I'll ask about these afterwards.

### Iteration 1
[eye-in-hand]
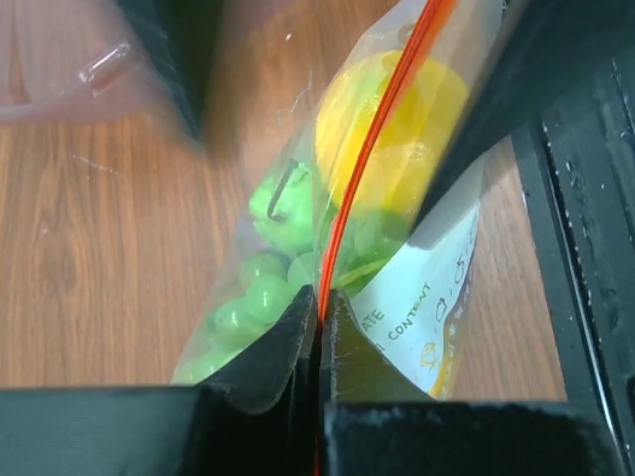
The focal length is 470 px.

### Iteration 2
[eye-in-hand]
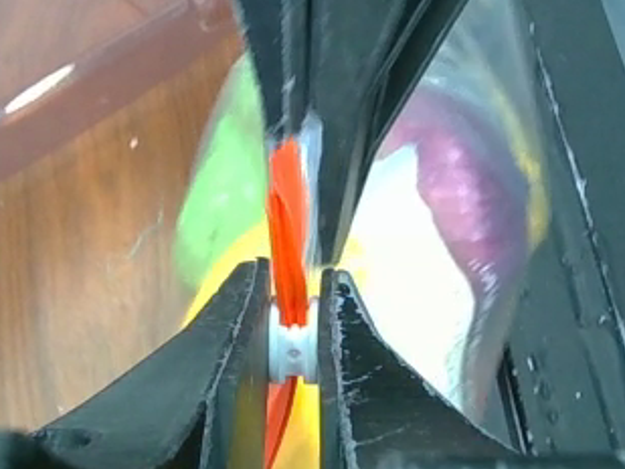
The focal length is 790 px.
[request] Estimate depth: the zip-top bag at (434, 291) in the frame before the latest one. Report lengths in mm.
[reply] 159 mm
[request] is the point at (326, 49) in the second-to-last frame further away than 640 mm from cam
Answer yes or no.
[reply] no
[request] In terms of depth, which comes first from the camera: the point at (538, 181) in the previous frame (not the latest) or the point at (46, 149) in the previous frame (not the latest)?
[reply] the point at (538, 181) in the previous frame (not the latest)
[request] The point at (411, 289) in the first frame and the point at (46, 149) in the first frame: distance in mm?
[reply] 379 mm
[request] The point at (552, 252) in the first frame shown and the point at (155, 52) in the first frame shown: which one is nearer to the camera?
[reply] the point at (155, 52) in the first frame shown
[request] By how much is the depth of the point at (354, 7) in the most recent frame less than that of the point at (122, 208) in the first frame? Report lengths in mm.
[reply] 257 mm
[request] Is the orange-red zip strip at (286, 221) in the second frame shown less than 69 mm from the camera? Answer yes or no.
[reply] no
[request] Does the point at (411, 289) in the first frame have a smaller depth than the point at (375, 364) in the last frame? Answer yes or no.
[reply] no
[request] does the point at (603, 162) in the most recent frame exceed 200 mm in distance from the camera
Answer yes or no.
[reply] yes
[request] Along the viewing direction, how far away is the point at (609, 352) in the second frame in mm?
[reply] 407 mm
